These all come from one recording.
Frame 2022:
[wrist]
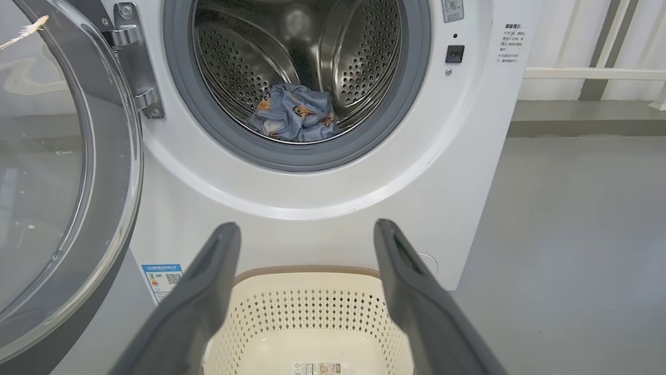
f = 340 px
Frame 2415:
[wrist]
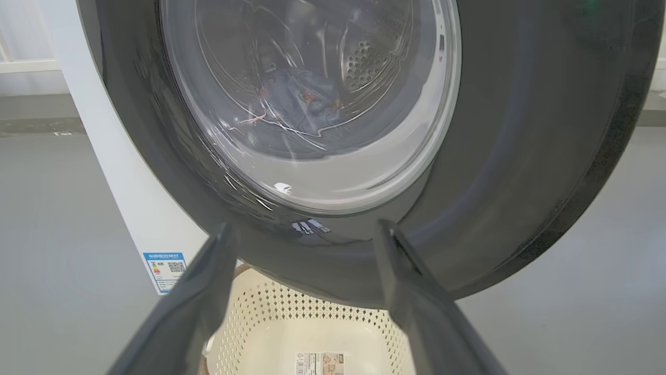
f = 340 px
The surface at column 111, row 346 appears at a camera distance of 51.7 centimetres.
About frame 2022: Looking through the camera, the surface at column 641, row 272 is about 68.6 centimetres away.
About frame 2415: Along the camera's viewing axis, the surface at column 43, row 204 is 76.6 centimetres out.
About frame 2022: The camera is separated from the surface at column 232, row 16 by 57.3 centimetres.
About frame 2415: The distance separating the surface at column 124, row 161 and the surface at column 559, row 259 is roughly 79.3 centimetres.
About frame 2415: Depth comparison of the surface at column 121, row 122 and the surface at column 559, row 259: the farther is the surface at column 559, row 259.
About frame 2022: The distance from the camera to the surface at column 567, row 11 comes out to 110.1 centimetres.
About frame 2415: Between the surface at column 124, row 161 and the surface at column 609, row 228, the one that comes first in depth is the surface at column 124, row 161.
